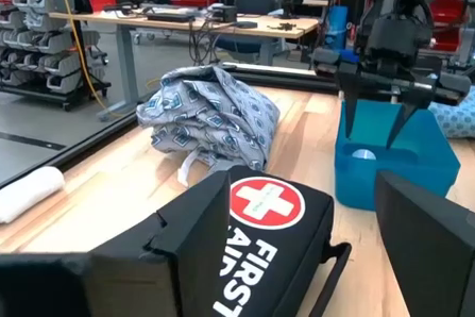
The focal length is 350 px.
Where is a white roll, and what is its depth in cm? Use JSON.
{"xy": [16, 198], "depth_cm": 34.8}
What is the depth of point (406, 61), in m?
0.380
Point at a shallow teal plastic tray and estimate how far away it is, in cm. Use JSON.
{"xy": [420, 157], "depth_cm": 48.1}
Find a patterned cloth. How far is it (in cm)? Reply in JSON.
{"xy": [207, 114], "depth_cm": 43.2}
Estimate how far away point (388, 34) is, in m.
0.361
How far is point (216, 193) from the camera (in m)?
0.086
